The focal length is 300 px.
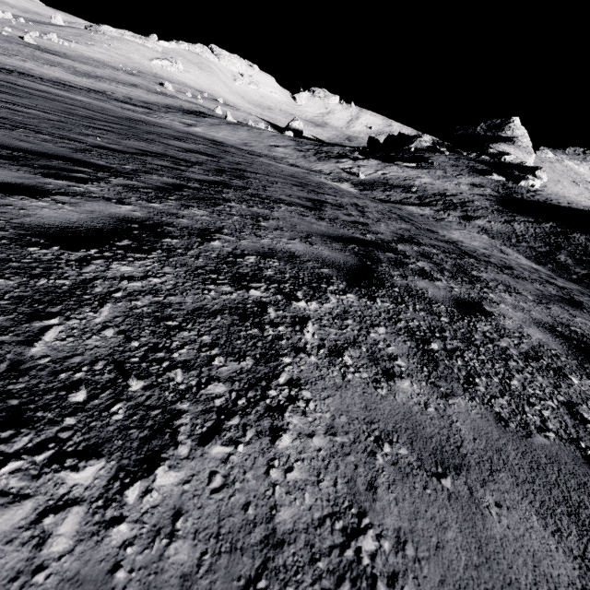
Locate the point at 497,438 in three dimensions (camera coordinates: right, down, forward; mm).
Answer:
(845, 598, 1231)

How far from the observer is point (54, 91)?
1955 centimetres

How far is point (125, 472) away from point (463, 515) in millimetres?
934

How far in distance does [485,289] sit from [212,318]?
3908mm

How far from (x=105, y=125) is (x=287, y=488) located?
12.6 m

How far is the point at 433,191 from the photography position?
25.8 metres

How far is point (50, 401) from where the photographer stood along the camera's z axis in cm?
81

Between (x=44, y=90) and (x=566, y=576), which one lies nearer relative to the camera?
(x=566, y=576)

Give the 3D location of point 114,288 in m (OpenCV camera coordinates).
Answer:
(-0.87, -0.03, 1.43)

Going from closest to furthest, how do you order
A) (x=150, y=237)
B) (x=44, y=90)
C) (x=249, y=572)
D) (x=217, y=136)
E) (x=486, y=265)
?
(x=249, y=572)
(x=150, y=237)
(x=486, y=265)
(x=44, y=90)
(x=217, y=136)

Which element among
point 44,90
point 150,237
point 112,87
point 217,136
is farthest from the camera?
point 112,87

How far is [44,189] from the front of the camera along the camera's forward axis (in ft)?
8.05

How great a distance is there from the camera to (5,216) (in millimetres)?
1795

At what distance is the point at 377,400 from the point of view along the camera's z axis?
1231 millimetres

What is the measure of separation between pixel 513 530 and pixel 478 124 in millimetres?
82777

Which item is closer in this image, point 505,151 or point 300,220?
point 300,220

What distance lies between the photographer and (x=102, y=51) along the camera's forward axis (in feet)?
255

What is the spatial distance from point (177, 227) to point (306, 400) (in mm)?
2059

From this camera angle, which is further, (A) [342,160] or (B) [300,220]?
(A) [342,160]

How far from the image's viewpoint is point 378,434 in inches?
41.6

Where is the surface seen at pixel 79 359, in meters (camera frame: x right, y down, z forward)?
(-0.71, 0.21, 0.98)

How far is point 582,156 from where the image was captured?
6381 centimetres

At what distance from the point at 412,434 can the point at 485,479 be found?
10.1 inches
